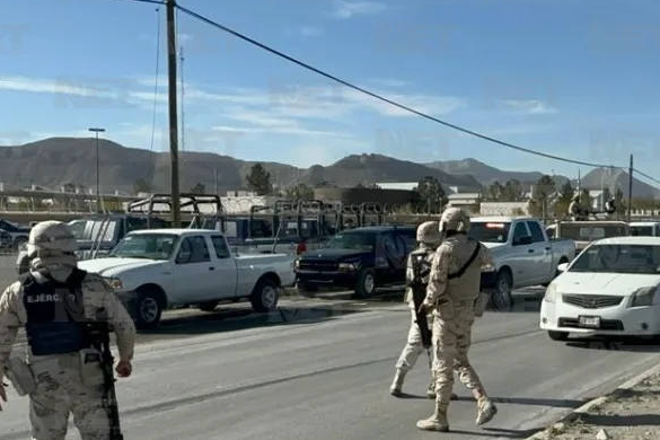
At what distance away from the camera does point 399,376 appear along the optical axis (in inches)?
359

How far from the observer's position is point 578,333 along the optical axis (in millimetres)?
13021

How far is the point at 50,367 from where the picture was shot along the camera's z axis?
17.3 feet

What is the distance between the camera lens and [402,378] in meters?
9.17

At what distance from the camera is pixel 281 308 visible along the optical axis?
2098cm

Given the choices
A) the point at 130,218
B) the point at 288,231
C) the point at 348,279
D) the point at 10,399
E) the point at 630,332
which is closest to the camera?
the point at 10,399

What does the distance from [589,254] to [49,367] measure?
10.5m

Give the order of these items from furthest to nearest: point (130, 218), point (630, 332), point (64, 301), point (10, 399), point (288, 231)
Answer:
point (288, 231), point (130, 218), point (630, 332), point (10, 399), point (64, 301)

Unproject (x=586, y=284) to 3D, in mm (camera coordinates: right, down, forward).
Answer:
(3671, 916, 13073)

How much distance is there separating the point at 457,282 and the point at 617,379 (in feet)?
12.0

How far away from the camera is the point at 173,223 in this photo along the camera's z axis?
24108 mm

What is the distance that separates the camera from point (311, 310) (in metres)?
20.1

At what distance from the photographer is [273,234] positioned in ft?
110

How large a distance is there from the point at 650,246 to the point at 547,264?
8572 millimetres

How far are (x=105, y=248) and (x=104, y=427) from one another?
14947mm

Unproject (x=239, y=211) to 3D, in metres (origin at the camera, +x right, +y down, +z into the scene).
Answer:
(-4.10, -0.32, 45.27)

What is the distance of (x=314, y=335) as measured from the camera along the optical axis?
602 inches

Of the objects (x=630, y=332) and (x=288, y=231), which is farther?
(x=288, y=231)

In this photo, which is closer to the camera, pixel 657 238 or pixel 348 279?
pixel 657 238

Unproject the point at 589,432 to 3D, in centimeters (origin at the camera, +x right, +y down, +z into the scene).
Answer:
(205, 169, 712)

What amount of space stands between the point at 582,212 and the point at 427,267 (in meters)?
59.5

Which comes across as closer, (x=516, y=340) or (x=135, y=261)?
(x=516, y=340)

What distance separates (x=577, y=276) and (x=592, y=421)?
612 centimetres
